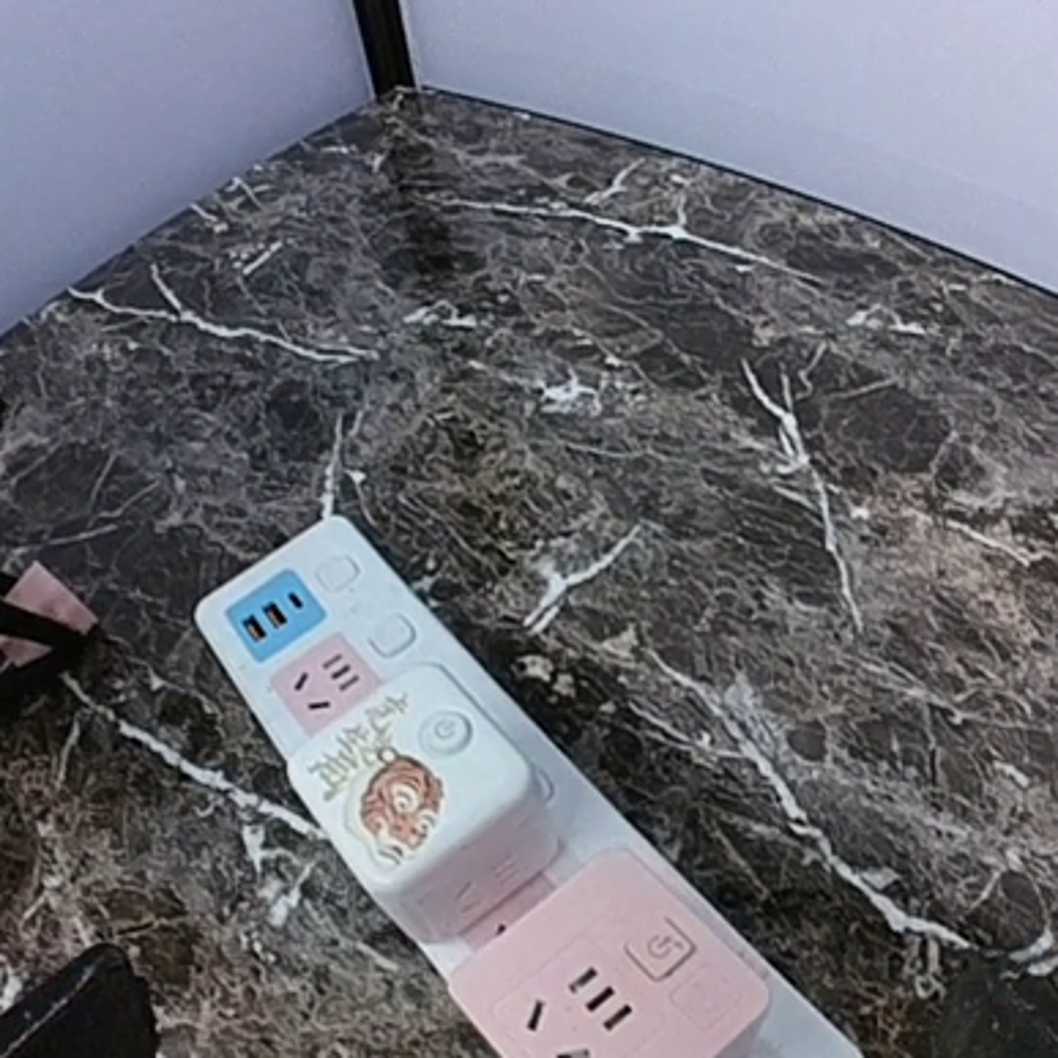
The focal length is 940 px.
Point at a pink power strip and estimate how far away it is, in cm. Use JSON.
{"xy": [611, 996], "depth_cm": 20.6}
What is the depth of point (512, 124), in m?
0.681
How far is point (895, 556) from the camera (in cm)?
38.7
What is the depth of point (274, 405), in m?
0.496
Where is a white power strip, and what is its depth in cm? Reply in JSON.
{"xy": [326, 591], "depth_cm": 37.0}
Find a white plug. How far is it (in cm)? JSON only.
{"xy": [427, 799], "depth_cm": 24.4}
